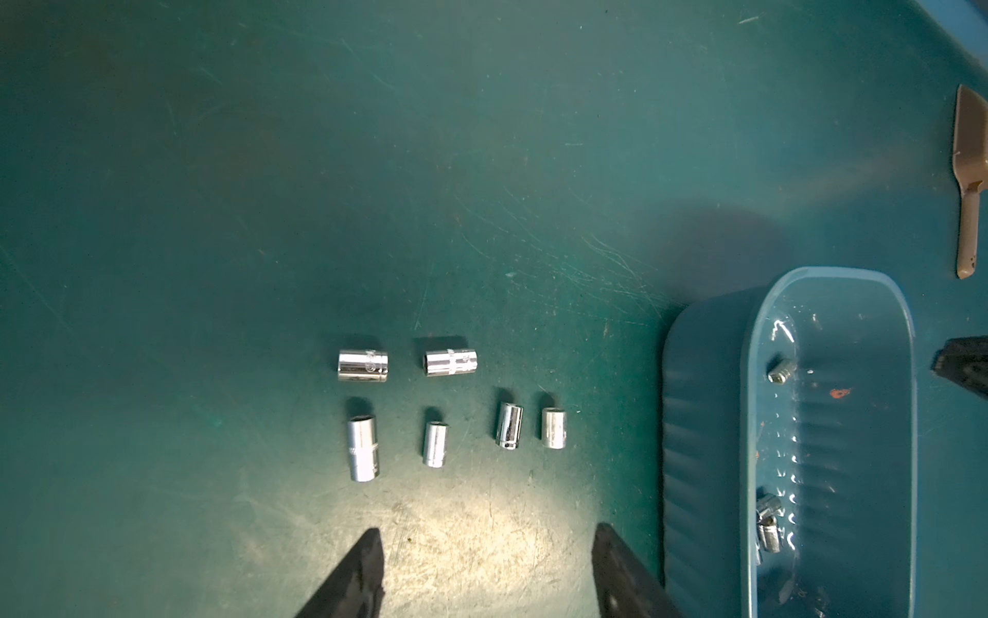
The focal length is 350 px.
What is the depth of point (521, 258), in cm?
18.8
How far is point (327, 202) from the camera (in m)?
0.154
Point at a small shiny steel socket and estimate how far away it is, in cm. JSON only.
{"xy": [362, 432], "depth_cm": 15.0}
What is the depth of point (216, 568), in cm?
14.0
